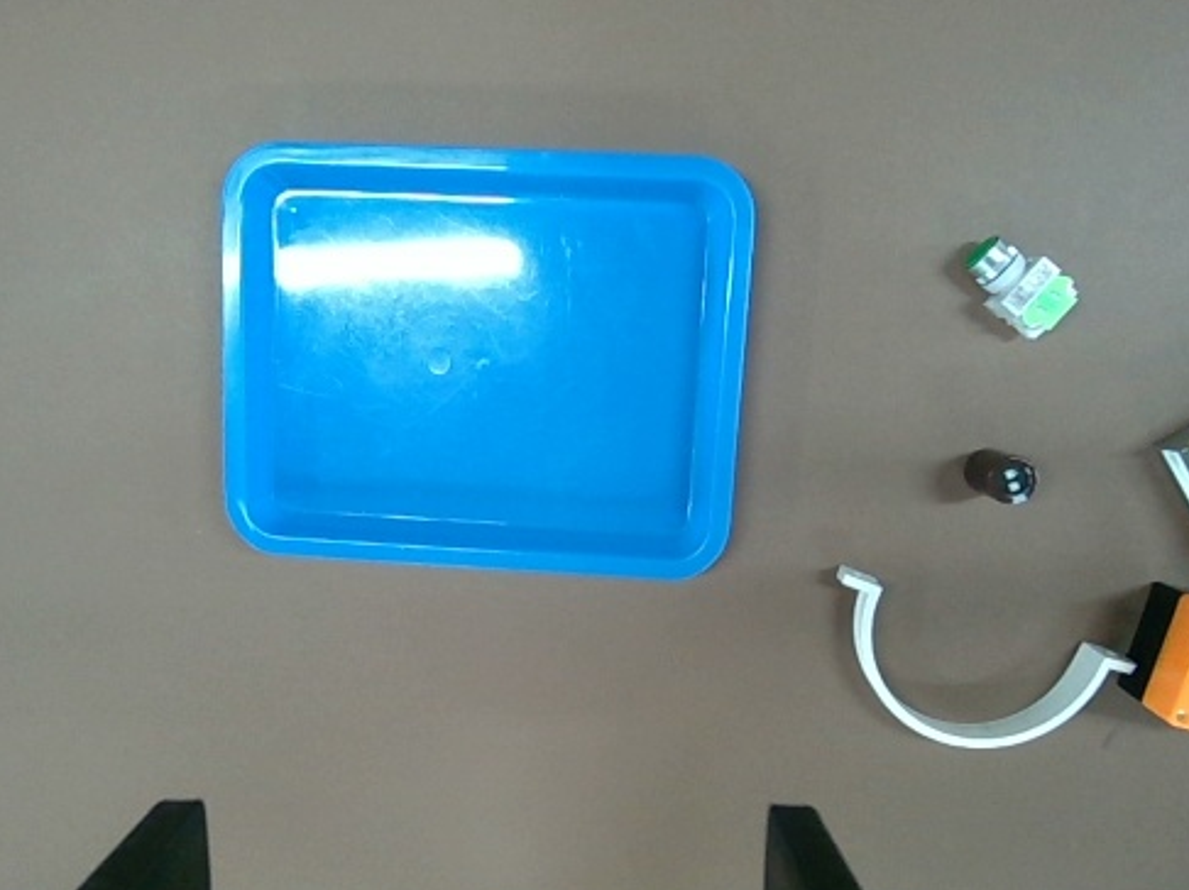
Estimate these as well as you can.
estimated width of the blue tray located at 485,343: 331 millimetres.
